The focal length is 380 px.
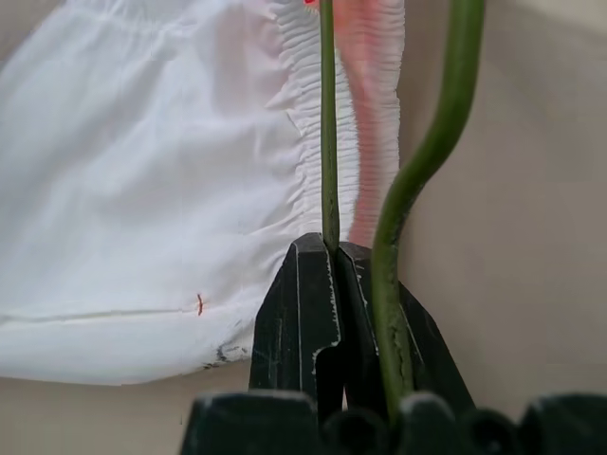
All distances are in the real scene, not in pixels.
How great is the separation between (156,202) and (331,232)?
0.122m

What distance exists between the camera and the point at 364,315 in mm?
62

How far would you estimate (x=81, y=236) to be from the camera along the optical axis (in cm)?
19.4

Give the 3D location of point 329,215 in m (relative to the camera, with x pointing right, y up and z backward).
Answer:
(0.007, 0.003, -0.089)

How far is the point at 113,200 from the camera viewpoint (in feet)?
0.629

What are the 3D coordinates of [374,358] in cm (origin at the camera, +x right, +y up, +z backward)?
(1.2, -2.1, -5.9)

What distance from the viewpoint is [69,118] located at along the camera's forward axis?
0.229m

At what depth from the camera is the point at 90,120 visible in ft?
0.703

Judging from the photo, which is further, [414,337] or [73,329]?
[73,329]

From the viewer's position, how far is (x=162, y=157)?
0.183 metres

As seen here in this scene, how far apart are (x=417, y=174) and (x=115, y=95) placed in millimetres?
198

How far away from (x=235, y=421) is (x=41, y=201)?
22.2cm

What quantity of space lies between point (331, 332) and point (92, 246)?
171 millimetres

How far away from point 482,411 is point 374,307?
21 millimetres

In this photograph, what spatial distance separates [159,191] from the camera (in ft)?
0.595

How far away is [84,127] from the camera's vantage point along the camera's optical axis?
216mm

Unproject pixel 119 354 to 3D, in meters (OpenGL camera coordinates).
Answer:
(-0.078, -0.055, -0.161)

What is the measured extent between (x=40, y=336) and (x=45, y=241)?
0.052m

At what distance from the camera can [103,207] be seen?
0.193 metres

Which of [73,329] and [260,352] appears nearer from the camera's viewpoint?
[260,352]
